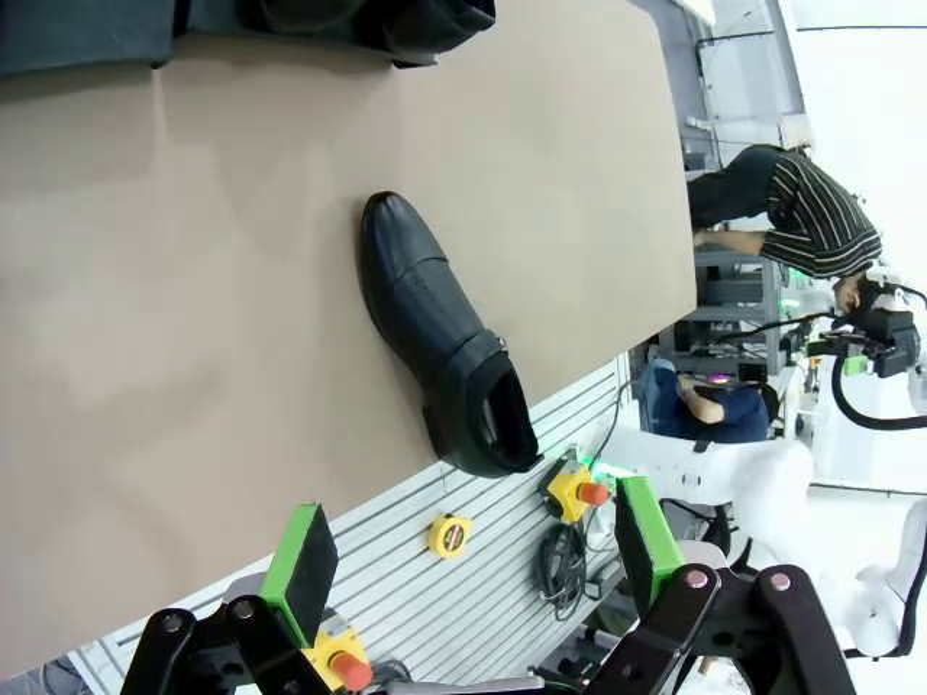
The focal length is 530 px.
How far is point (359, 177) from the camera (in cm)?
42.8
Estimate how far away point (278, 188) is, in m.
0.38
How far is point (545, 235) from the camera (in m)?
0.62
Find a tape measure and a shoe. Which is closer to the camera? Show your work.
Tape measure: at (449, 535), depth ≈ 70.0 cm
Shoe: at (478, 423), depth ≈ 43.2 cm
Compare the depths: 43.2 < 70.0
Closer: shoe
